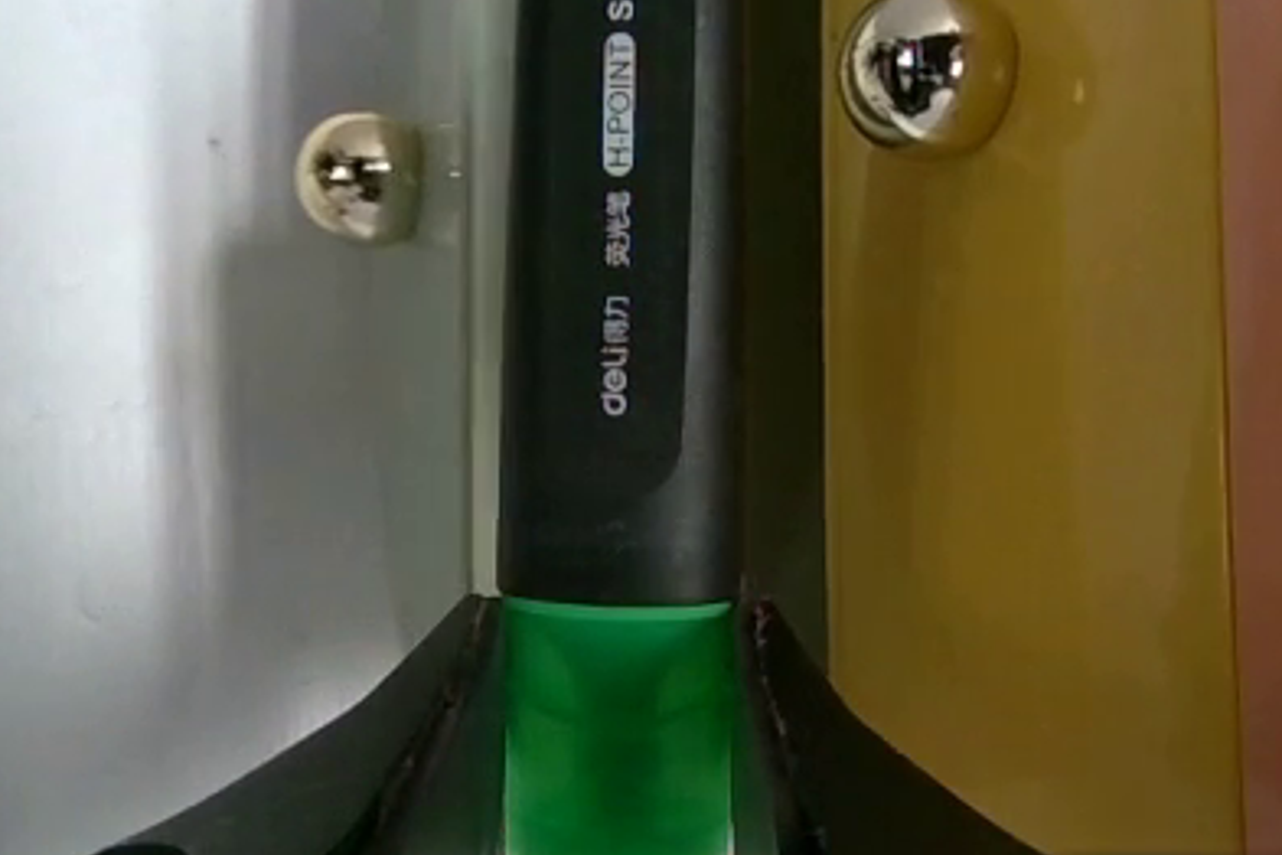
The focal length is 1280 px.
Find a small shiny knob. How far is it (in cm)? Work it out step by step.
Pixel: (924, 76)
Edges: (839, 70), (1016, 70)
Size in the image = 1016 − 839 = 177 px
Actual size ≈ 2.3 cm
Depth = focal length × actual size / size in the image = 1280 × 2.3 / 177 = 16.6 cm
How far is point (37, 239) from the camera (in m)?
0.247
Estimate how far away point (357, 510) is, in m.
0.268
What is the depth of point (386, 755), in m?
0.095
